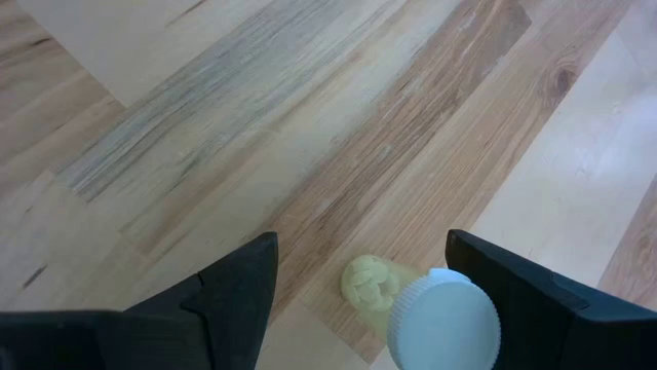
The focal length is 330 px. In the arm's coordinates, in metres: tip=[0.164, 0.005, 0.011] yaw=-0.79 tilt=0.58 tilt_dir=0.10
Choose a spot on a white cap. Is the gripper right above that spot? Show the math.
White cap: pixel (443, 324)
Where the gripper would land: (334, 241)
Gap right in the picture ≈ -0.002 m
Gap up in the picture ≈ -0.013 m
Picture right, in the arm's axes = (cos(yaw), sin(yaw)) = (cos(-0.79), sin(-0.79)) = (0.704, -0.710)
Picture up, in the arm's axes = (-sin(yaw), cos(yaw)) = (0.710, 0.704)
Move = gap right * picture right + gap up * picture up = -0.002 * (0.704, -0.710) + (-0.013) * (0.710, 0.704) = (-0.011, -0.008) m
New position = tip + move = (0.164, 0.005) + (-0.011, -0.008) = (0.153, -0.003) m
Length of the move = sqrt((-0.011)^2 + (-0.008)^2) = 0.014 m
Lined up (within 0.02 m)? 0.014 < 0.02, so yes
